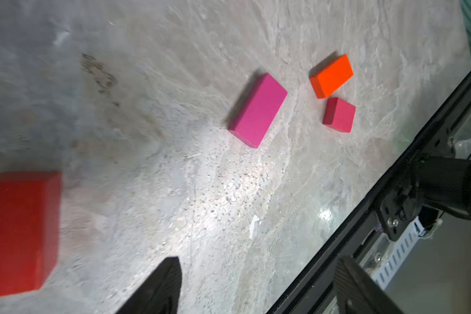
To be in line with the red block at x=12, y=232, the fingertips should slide 13.1 centimetres left.
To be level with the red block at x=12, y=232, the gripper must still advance 2.2 centimetres.
